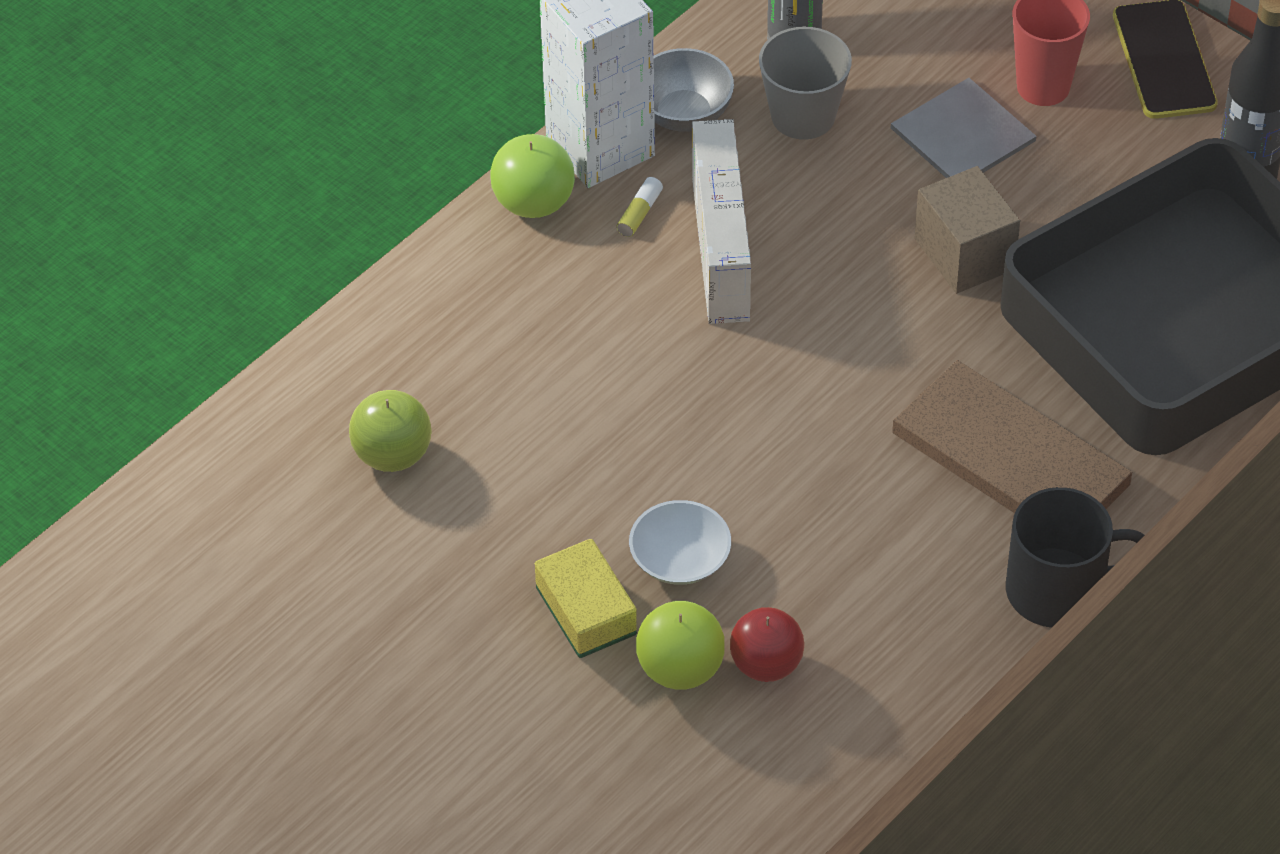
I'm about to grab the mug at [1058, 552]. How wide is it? Approx. 0.4 ft.
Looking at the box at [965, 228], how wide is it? Approx. 0.3 ft.
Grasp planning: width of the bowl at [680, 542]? Approx. 0.3 ft.
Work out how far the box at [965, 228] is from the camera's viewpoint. Approx. 11.0 ft.
